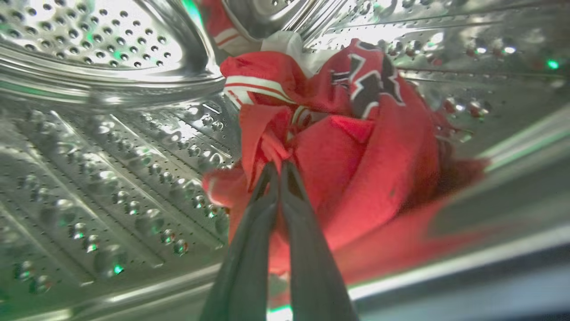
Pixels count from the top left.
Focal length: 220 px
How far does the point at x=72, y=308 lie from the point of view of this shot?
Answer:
~105 mm
